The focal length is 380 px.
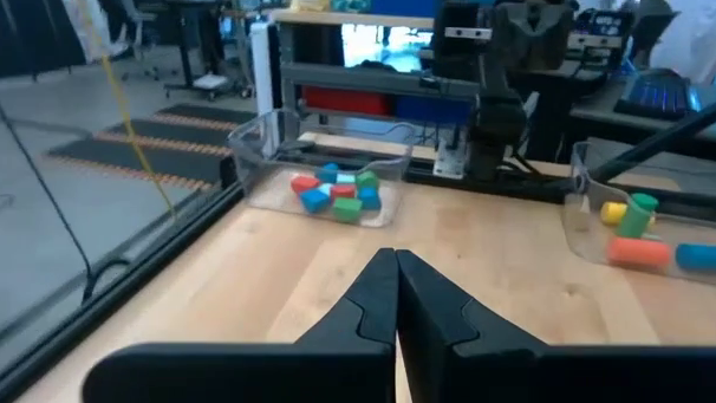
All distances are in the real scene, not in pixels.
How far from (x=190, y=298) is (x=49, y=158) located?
10.170 feet

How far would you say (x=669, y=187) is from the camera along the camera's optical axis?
2.115 ft

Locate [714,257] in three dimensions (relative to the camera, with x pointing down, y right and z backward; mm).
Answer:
(67, 432, -456)

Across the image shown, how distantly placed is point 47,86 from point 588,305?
547.8 cm

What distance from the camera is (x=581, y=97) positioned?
102.0cm

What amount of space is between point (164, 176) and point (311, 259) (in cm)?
226.9

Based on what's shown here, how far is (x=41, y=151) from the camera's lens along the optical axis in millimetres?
2753

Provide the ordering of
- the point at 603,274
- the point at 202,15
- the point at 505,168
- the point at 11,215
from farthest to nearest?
the point at 202,15 → the point at 11,215 → the point at 505,168 → the point at 603,274

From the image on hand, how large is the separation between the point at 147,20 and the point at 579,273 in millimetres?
4803

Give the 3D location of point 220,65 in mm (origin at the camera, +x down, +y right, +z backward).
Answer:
(-1456, -1476, -4110)

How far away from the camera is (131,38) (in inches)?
169.22

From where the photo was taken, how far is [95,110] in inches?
140.93

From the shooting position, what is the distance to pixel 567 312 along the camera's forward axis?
40.6cm

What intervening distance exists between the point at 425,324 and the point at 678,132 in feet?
2.180

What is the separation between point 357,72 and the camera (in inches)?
92.71

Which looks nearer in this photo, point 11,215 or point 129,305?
point 129,305

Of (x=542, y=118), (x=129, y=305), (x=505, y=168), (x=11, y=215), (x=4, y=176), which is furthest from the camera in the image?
(x=4, y=176)

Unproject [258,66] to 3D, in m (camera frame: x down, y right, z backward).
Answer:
(-0.858, -0.636, -2.444)

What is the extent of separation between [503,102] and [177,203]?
2.006 metres

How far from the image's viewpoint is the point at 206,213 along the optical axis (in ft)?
1.757

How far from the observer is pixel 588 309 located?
1.353ft

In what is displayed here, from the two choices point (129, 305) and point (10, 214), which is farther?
point (10, 214)

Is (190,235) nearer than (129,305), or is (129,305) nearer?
(129,305)
